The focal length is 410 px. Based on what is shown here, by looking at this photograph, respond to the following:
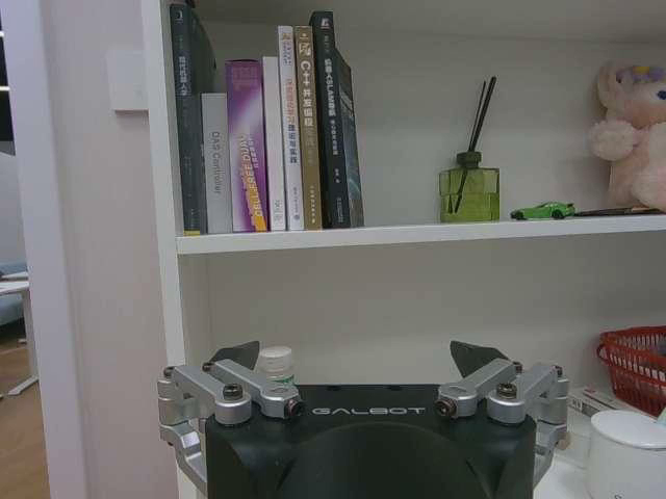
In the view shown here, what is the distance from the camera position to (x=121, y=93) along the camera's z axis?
24.27 inches

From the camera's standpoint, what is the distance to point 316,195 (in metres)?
0.482

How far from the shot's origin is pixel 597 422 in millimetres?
478

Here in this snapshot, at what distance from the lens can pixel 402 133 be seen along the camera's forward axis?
697 mm

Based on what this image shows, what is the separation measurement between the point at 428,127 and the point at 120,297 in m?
0.581

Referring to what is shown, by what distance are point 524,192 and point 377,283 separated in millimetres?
324

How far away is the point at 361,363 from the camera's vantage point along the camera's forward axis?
2.354 ft

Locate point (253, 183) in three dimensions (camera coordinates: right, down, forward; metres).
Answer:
(-0.097, -0.085, 0.490)

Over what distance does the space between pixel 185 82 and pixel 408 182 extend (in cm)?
39.3

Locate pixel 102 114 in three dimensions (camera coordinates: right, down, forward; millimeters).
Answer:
(-354, -213, 618)

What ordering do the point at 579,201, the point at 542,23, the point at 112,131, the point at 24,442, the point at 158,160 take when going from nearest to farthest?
the point at 158,160 < the point at 112,131 < the point at 542,23 < the point at 579,201 < the point at 24,442

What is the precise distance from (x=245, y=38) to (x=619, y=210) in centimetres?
67.5

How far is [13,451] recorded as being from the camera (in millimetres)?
2079

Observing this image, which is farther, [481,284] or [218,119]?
[481,284]

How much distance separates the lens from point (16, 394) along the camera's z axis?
2.762m

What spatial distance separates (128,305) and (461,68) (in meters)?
0.683

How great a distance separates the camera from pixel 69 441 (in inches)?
25.13

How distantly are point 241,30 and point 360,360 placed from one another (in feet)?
1.879

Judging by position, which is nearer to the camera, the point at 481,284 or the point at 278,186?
the point at 278,186

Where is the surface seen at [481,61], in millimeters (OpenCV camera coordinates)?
(256, -338, 712)

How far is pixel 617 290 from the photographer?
0.805 metres

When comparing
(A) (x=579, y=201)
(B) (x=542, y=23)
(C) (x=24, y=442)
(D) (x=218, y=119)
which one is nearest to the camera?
(D) (x=218, y=119)

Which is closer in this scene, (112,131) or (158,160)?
(158,160)
